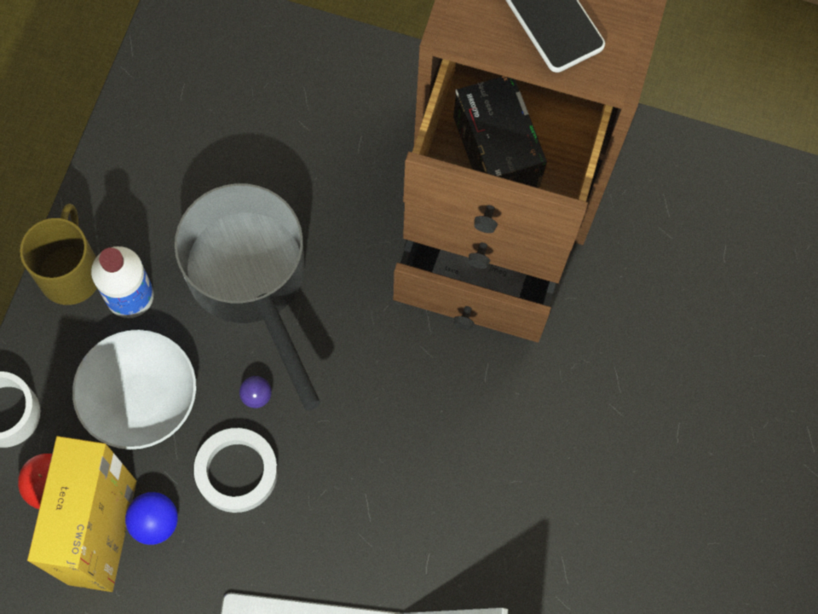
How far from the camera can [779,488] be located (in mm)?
1891

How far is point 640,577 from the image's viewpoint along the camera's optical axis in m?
1.850

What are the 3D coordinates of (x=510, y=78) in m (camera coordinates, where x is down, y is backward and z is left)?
(-0.268, -1.656, -0.119)

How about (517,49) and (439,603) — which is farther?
(439,603)

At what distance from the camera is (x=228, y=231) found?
1.984m

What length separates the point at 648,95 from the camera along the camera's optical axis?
9.802 ft

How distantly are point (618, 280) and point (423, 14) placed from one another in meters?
1.239

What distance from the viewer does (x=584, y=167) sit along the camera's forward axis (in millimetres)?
1704

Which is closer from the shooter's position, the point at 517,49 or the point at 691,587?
the point at 517,49

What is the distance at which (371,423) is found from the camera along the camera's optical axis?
1906 millimetres

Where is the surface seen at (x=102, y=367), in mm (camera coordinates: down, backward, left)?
(82, -1902, 412)

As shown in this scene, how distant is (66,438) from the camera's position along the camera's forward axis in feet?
5.449

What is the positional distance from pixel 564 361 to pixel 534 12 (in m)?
0.533

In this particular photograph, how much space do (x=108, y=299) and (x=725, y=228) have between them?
0.863 m

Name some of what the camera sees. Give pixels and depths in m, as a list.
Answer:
- bowl (134, 389): 1.910 m
- ball (151, 518): 1.794 m

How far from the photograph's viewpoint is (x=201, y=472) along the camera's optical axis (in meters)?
1.856

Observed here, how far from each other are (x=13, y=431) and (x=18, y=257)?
1069 mm

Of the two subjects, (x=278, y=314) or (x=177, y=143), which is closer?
(x=278, y=314)
